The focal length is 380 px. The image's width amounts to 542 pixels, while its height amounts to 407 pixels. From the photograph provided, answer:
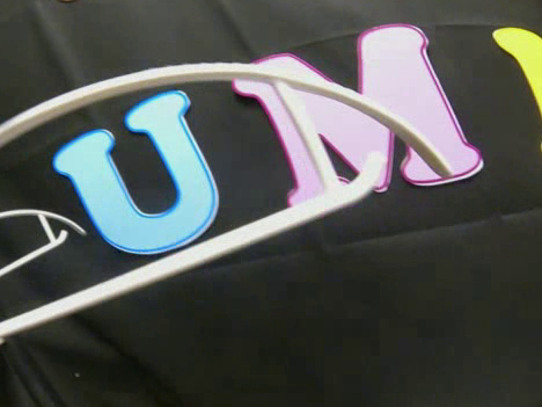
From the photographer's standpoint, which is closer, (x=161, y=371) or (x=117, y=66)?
(x=117, y=66)

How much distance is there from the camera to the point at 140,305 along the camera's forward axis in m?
0.72

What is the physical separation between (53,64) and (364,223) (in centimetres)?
68.1

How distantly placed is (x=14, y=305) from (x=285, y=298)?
699mm

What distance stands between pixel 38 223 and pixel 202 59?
0.55 m

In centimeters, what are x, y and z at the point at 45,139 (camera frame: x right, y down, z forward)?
(-44.9, -17.4, 66.5)

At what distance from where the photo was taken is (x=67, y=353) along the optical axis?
2.573 ft

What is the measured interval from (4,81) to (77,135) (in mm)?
250

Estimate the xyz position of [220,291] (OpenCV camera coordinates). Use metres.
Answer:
(-0.095, 0.192, 0.692)

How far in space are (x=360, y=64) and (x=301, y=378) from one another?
2.267ft

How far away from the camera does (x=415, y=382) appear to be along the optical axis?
0.69m

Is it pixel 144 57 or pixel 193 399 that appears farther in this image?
pixel 193 399

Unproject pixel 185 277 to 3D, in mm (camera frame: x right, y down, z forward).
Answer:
(-165, 164, 695)

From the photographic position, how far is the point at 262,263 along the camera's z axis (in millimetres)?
671

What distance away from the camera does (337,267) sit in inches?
25.80

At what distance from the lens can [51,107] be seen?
0.13 meters

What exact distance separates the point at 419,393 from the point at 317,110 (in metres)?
0.68

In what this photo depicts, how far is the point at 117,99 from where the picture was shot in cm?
64.0

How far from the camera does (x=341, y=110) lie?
1.981ft

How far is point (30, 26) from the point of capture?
1.991 feet
